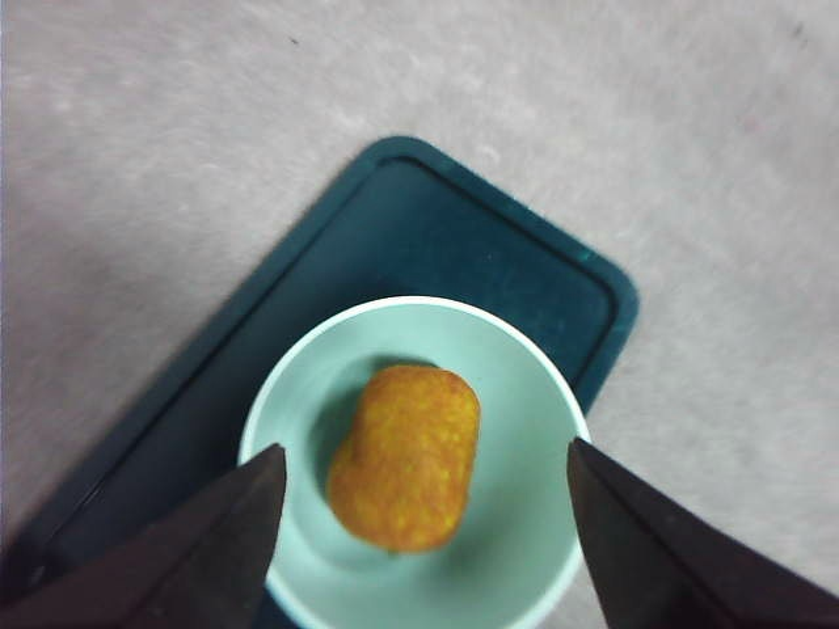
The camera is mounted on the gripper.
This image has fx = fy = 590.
Compute the lateral displacement of the teal-green bowl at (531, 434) from the center of the fingertips.
0.039 m right.
Report the depth value at the ochre-brown fruit.
0.210 m.
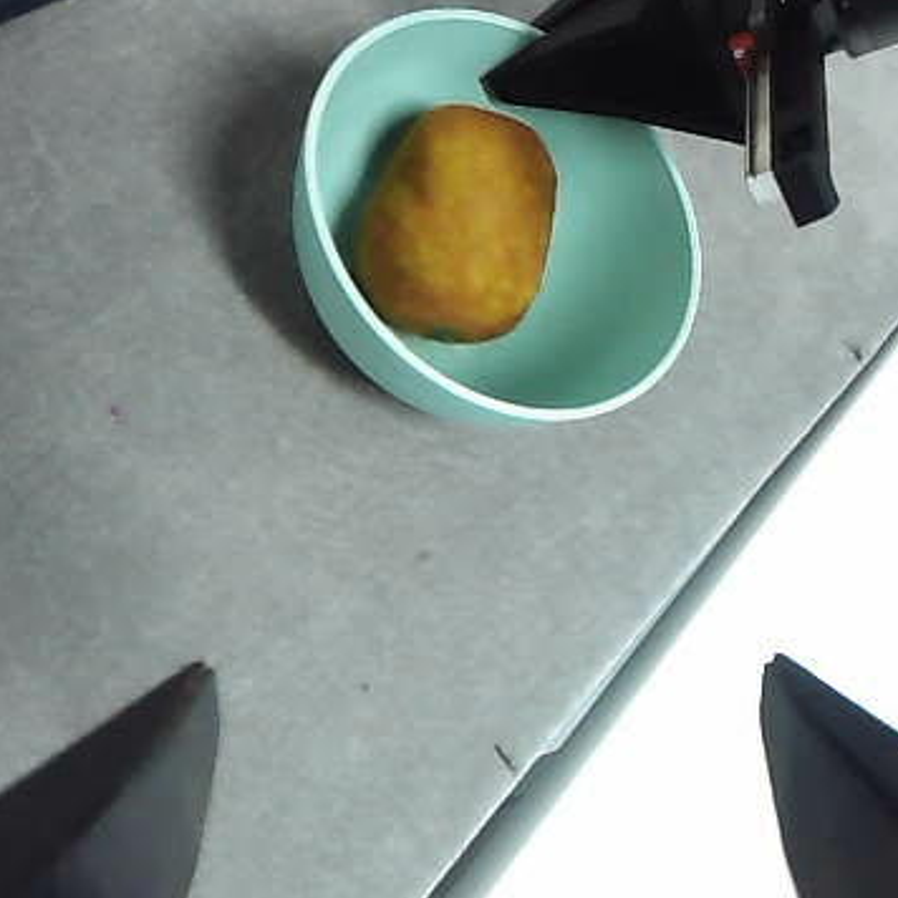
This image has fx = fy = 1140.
Compute the lateral displacement of the teal-green bowl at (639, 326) from the center of the fingertips.
0.042 m right.
Report the depth value at the ochre-brown fruit.
0.313 m.
